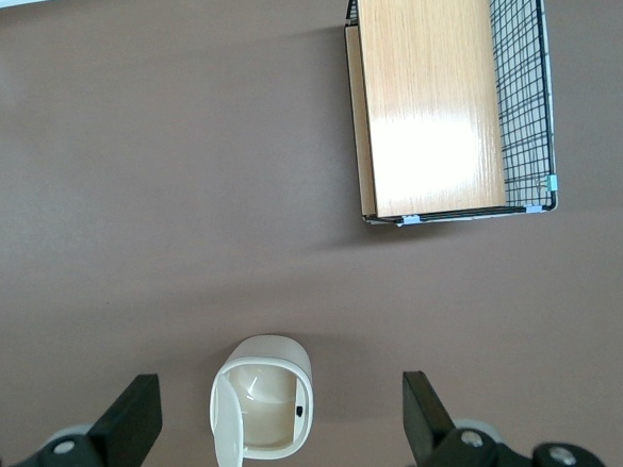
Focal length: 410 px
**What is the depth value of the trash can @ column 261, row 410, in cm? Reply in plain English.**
The trash can @ column 261, row 410 appears at a camera distance of 61.5 cm.

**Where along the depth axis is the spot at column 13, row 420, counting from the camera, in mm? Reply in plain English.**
The distance from the camera to the spot at column 13, row 420 is 669 mm.

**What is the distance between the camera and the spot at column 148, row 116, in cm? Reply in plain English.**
Measured from the camera, the spot at column 148, row 116 is 64.8 cm away.

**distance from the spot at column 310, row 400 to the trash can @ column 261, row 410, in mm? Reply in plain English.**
The direct distance between the spot at column 310, row 400 and the trash can @ column 261, row 410 works out to 125 mm.

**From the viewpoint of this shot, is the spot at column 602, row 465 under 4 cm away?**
nope

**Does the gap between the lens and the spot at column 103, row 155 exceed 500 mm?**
yep

